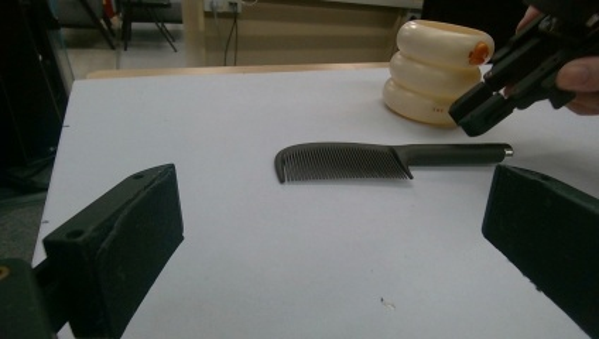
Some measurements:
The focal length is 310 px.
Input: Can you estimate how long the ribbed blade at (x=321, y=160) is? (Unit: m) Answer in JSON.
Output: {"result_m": 0.107}
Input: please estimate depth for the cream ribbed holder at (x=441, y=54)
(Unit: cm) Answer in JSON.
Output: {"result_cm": 31.3}
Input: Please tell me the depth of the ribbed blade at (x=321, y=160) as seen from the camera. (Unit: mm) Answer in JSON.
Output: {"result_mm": 263}
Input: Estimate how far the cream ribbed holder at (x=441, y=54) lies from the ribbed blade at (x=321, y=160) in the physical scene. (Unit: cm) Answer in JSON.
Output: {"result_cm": 17.5}
